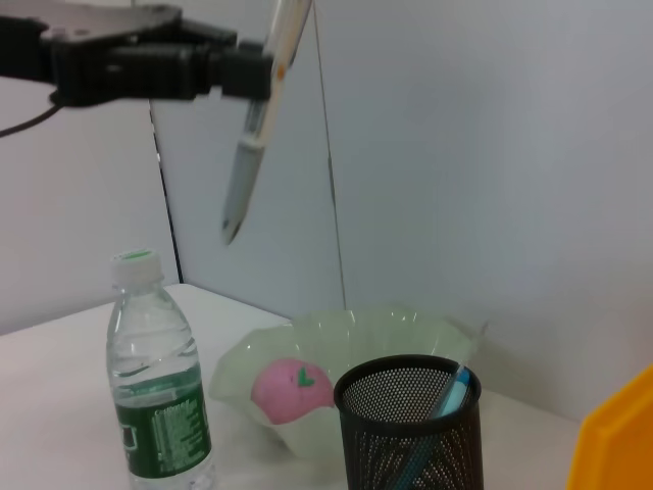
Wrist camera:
What's the depth to the spot at x=565, y=217? (in inches) Tell me briefly.
Answer:
Maybe 18.0 inches.
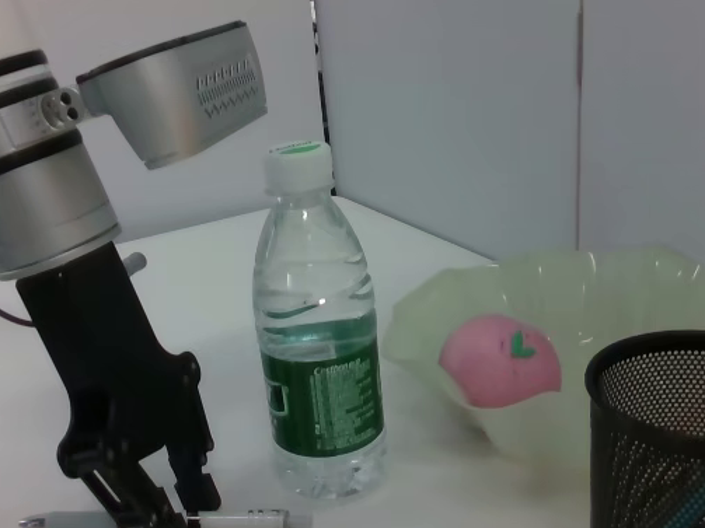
What's the depth to the thin grey pen @ x=231, y=524? (in inches) Tell me briefly.
Answer:
Maybe 16.3 inches.
